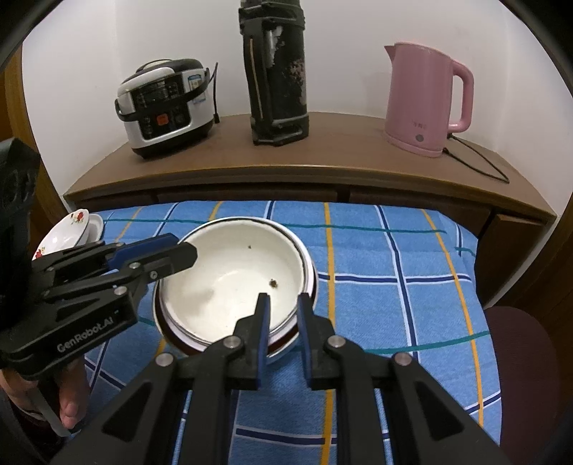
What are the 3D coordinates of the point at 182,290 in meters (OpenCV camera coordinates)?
(-0.078, 0.037, 0.160)

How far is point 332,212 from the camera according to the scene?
295 millimetres

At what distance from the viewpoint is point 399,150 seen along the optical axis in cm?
35.3

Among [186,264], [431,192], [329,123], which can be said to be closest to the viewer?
[186,264]

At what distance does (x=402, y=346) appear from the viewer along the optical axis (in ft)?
0.536

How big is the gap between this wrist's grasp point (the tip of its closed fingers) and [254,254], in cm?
6.4

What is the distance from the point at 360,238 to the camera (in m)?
0.257

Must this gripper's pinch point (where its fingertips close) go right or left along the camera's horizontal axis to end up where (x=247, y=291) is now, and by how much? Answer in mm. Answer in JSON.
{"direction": "left", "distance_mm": 29}

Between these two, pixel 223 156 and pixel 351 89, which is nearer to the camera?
pixel 223 156

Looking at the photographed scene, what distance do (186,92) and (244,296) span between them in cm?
40.2

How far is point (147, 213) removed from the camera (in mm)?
327

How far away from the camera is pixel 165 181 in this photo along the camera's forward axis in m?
0.342

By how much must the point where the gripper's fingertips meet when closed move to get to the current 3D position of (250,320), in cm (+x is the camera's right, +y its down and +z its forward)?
(-1.5, -0.1, -3.2)

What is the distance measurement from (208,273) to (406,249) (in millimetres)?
227

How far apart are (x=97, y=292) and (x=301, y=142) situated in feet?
1.280

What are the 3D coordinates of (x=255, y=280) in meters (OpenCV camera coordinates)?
(-0.021, 0.030, 0.181)

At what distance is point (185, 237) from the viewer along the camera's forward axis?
168 mm

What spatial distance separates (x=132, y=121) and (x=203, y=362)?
473 millimetres

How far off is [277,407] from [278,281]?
105mm

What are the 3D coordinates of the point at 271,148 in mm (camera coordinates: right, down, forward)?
(-15, -169, 359)

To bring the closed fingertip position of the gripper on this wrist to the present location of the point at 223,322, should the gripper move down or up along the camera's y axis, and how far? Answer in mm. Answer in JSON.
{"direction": "down", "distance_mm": 26}

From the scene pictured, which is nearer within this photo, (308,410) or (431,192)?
(308,410)

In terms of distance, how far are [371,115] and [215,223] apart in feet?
2.098

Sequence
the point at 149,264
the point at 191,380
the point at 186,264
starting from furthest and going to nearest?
1. the point at 186,264
2. the point at 149,264
3. the point at 191,380

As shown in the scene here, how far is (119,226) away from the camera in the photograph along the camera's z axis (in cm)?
31.0

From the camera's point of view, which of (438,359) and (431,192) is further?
(431,192)

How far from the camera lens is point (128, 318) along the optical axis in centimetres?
8.1
